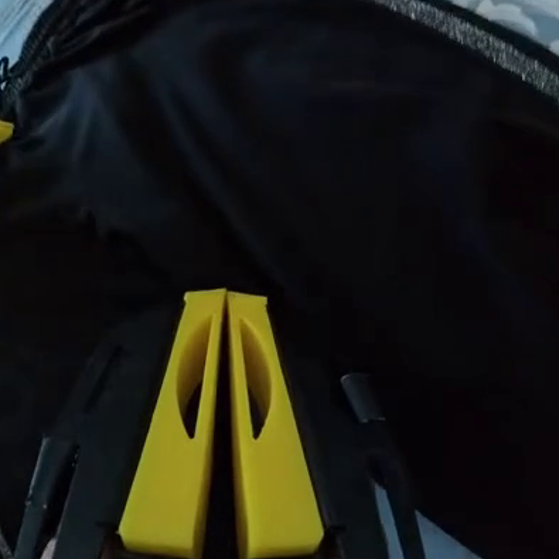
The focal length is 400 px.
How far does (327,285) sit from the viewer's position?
235 millimetres

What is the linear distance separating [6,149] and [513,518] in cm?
55.3

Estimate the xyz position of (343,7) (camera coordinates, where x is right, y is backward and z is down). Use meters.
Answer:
(0.057, -0.277, -0.213)

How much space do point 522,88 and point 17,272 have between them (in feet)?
1.42

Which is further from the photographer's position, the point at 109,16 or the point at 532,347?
the point at 109,16

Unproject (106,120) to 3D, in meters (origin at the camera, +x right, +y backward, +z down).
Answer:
(-0.151, -0.323, -0.146)

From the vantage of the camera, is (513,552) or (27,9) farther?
(27,9)

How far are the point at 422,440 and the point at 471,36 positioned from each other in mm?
262

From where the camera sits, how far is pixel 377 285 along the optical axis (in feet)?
0.74

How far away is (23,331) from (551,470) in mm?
397

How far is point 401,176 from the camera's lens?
0.24m

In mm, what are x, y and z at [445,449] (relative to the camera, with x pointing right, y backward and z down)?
(91, -194, 88)

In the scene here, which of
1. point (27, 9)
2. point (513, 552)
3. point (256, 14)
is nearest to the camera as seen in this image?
point (513, 552)

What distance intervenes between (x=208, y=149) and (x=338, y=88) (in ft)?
0.34

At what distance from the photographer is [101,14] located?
377 mm

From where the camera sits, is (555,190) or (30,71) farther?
(30,71)

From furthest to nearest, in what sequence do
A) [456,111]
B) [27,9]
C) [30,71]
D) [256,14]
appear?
1. [27,9]
2. [30,71]
3. [256,14]
4. [456,111]

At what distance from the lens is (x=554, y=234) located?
7.82 inches

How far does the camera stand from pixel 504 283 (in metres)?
0.20

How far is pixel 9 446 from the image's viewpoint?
0.28 meters

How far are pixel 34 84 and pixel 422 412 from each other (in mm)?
526

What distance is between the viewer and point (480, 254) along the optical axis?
211 mm

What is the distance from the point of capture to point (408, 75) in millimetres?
249
